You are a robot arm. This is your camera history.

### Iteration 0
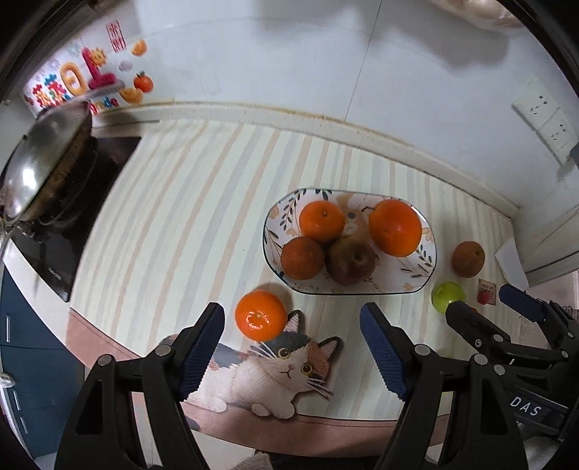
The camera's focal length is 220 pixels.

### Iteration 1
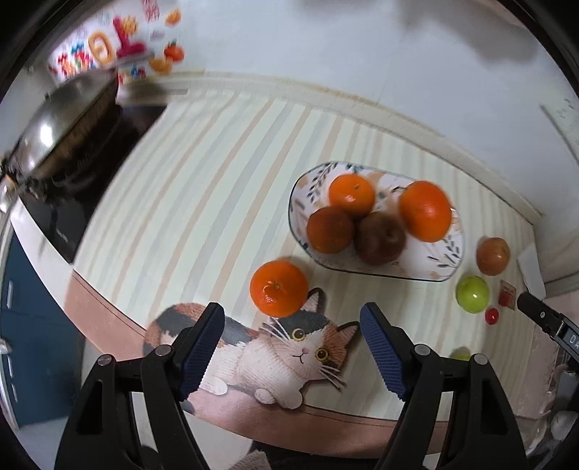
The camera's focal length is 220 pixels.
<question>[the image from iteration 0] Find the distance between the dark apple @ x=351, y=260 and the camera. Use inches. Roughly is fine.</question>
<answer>10 inches</answer>
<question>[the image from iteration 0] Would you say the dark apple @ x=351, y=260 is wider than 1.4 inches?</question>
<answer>Yes</answer>
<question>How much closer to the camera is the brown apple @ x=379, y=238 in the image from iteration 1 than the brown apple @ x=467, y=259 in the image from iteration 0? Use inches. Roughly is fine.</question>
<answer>2 inches</answer>
